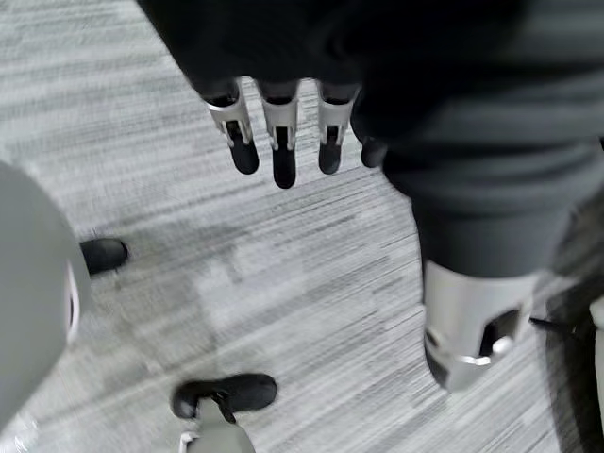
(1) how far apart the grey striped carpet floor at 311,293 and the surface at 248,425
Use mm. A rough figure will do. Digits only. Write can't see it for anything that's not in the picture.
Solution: 264
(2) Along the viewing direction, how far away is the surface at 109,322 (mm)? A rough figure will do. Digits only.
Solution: 465
